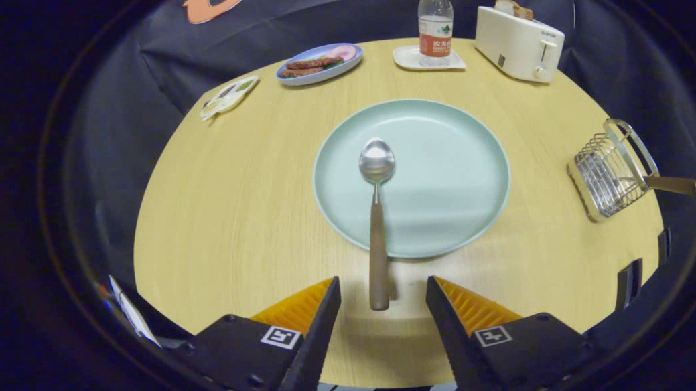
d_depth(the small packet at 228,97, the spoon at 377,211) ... 9.8 inches
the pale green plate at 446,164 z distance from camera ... 8.8 inches
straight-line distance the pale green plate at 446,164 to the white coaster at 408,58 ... 13.0 inches
